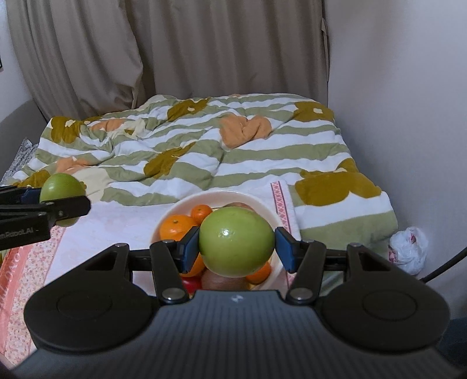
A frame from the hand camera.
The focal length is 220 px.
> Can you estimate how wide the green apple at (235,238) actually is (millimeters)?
46 mm.
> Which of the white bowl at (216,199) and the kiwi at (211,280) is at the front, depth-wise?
The kiwi.
